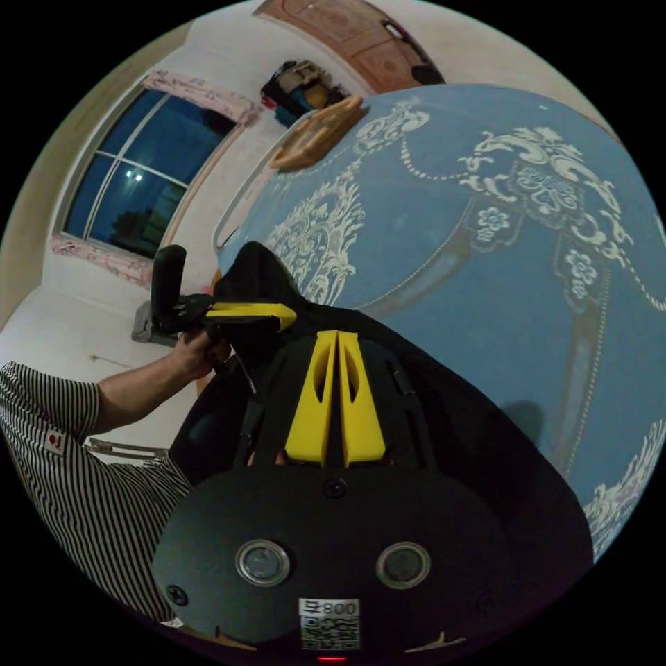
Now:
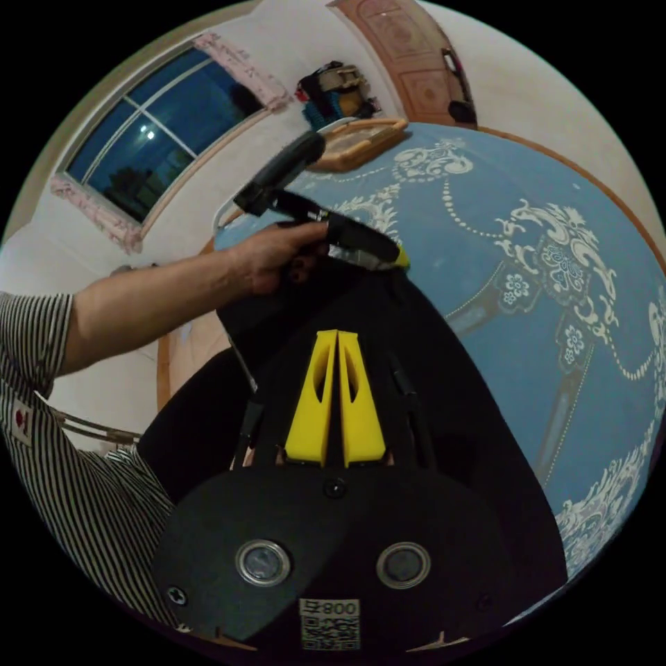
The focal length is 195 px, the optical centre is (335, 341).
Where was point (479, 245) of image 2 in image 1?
[443, 191]
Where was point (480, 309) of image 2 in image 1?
[451, 256]
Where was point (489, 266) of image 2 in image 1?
[456, 207]
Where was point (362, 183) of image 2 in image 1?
[328, 169]
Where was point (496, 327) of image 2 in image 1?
[473, 272]
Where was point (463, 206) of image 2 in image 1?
[421, 158]
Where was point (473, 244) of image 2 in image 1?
[436, 191]
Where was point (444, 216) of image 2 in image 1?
[404, 173]
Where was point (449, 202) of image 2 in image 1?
[408, 158]
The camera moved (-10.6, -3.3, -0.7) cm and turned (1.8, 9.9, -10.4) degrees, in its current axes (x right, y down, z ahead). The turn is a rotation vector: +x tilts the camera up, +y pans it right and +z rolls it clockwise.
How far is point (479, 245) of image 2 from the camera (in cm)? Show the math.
In image 1: (443, 191)
Lens distortion: too large to triangulate
Depth by eye ≈ 31.4 cm
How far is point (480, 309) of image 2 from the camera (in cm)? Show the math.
In image 1: (451, 256)
Lens distortion: too large to triangulate
Depth by eye ≈ 28.3 cm
